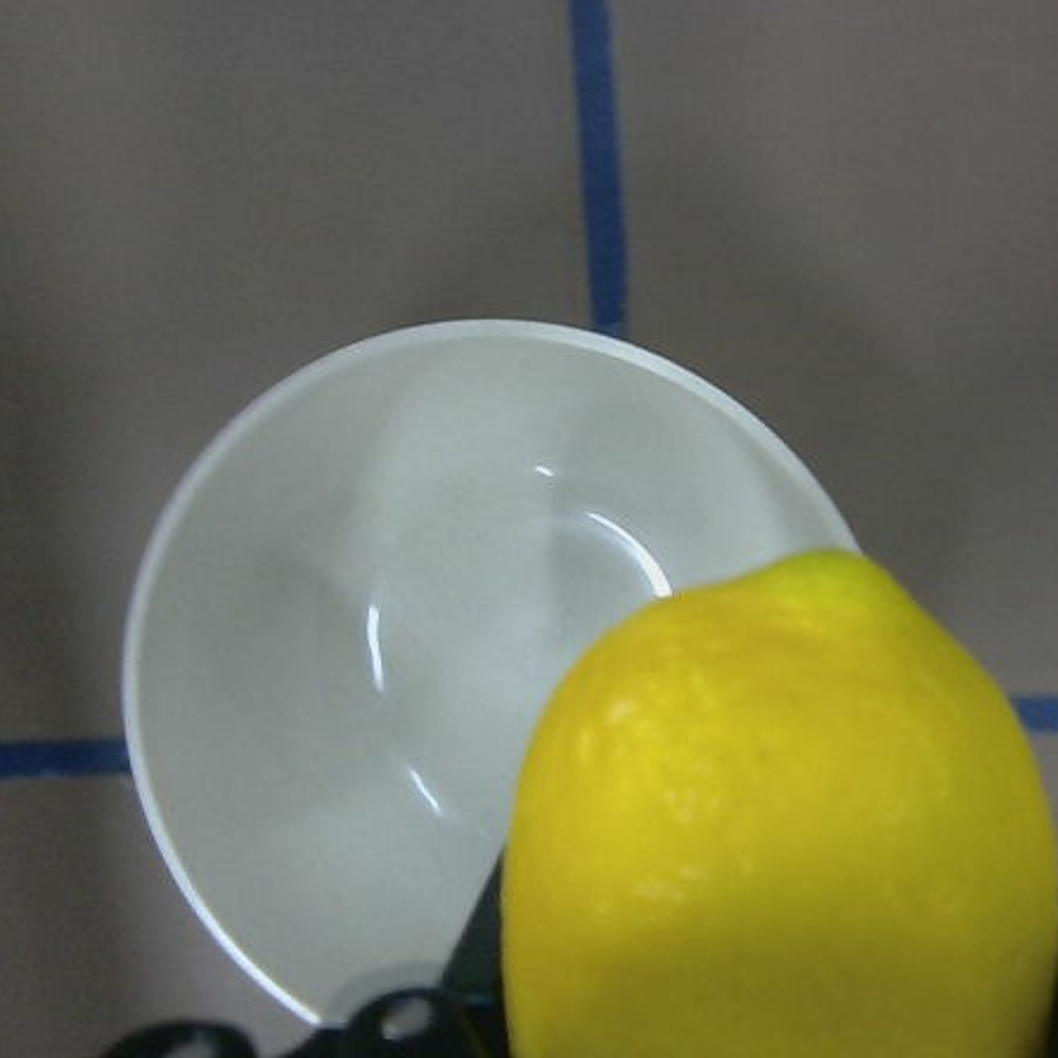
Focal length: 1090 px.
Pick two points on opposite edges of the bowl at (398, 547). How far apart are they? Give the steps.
Physical span ~ 14.4 cm
Opposite edges: (172, 869), (662, 359)
Span in pixels = sqrt((662 - 172)**2 + (869 - 359)**2) = 707 px
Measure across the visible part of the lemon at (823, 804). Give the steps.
Physical span ~ 6.1 cm
Opposite edges: (517, 804), (1047, 804)
Span in pixels = 1047 - 517 = 530 px
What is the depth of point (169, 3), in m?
0.28
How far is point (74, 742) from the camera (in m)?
0.30
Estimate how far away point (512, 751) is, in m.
0.28
